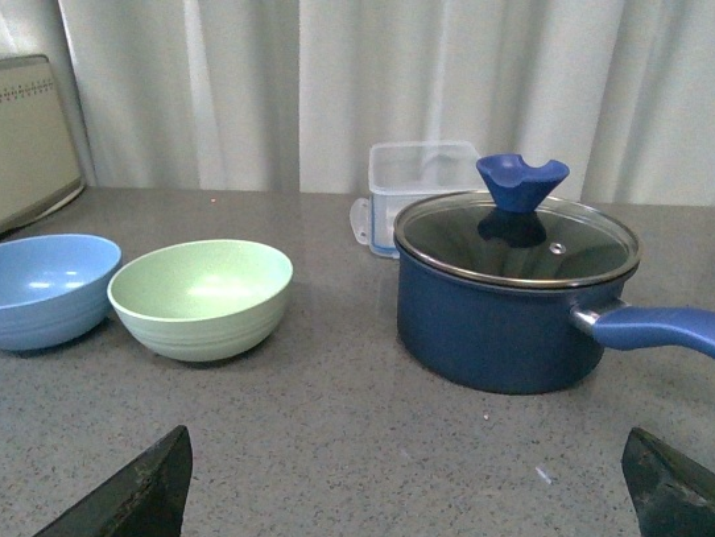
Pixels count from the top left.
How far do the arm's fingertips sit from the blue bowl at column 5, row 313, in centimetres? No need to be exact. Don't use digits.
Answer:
thirty-six centimetres
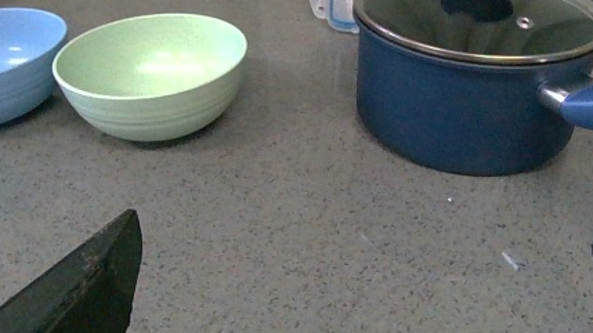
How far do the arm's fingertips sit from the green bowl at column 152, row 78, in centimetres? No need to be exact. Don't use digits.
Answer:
thirty-eight centimetres
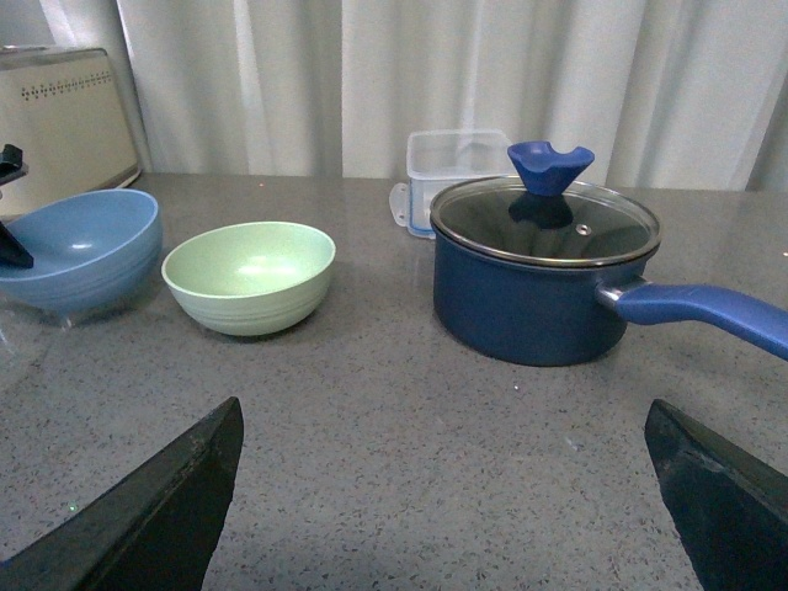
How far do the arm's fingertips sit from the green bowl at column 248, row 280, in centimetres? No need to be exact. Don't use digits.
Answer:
thirty-seven centimetres
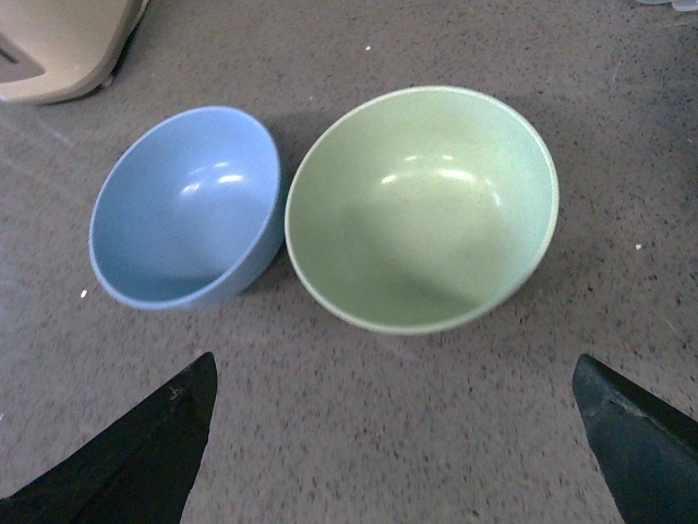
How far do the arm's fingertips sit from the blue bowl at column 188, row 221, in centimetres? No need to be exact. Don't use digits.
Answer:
twenty-five centimetres
